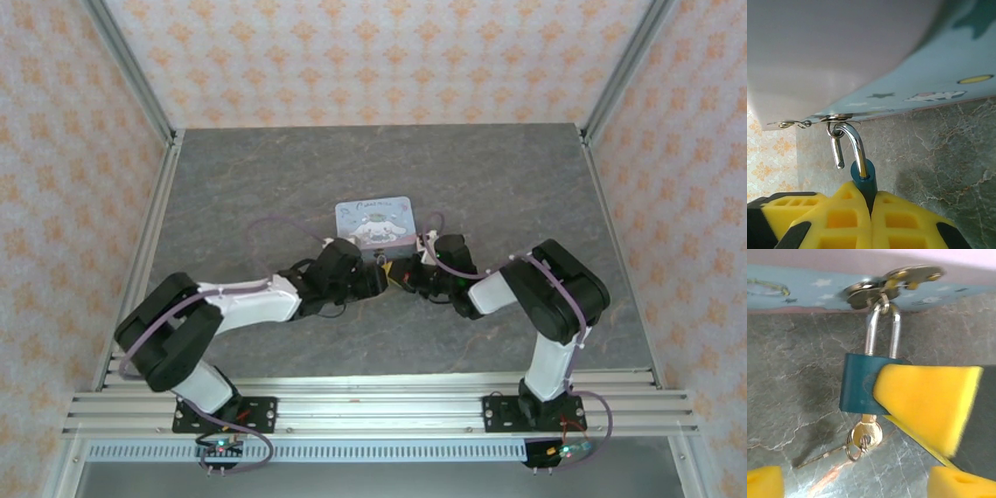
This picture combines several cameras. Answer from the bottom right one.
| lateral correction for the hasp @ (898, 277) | right |
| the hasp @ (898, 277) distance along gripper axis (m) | 0.022 |
